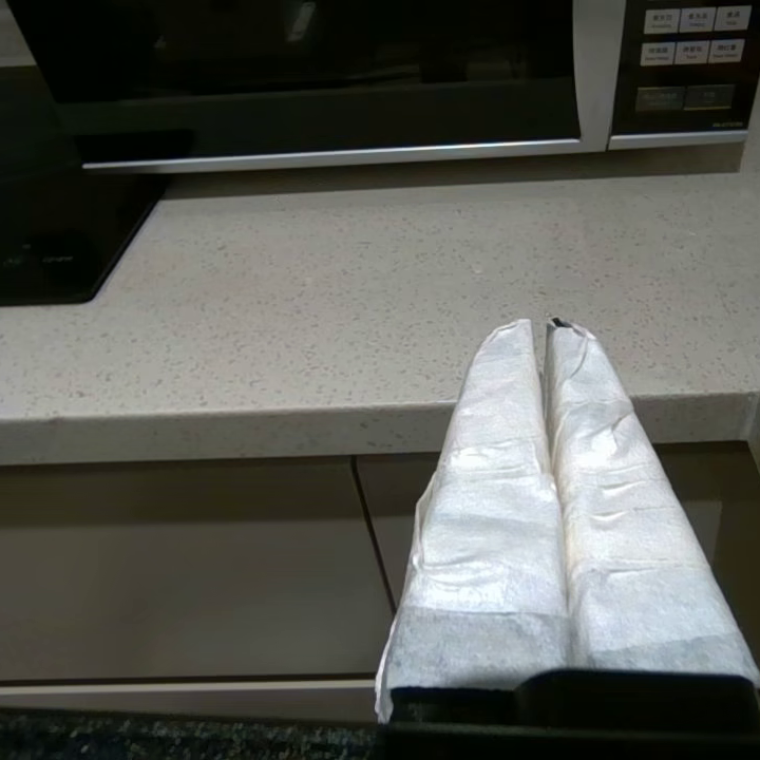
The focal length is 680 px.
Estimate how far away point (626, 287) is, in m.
0.39
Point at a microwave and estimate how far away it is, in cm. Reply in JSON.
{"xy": [204, 86], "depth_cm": 44.6}
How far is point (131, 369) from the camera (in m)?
0.38
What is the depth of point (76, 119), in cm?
46.1
